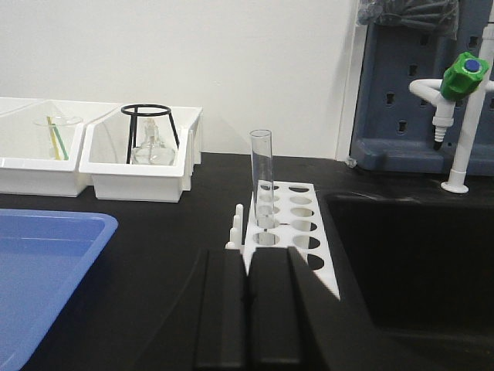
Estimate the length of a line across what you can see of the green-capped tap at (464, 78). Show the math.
True size ≈ 3.8 cm
Endpoints: (448, 68), (476, 87)
Size in pixels = sqrt((476 - 448)^2 + (87 - 68)^2) = 34 px
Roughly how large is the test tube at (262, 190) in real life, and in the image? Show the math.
True size ≈ 8.8 cm
Endpoints: (260, 130), (264, 228)
Size in pixels = sqrt((264 - 260)^2 + (228 - 130)^2) = 98 px
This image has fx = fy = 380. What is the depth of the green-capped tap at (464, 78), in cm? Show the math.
Distance = focal length * true size / size in pixels = 380 * 3.8 / 34 = 42.5 cm
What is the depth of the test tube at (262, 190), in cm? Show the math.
Distance = focal length * true size / size in pixels = 380 * 8.8 / 98 = 34.1 cm
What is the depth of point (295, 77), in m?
0.787
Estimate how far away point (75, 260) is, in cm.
44.4
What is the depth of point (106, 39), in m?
0.775
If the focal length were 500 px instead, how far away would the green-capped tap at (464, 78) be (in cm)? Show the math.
Distance = focal length * true size / size in pixels = 500 * 3.8 / 34 = 55.9 cm
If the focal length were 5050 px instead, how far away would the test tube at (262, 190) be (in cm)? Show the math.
Distance = focal length * true size / size in pixels = 5050 * 8.8 / 98 = 453.5 cm
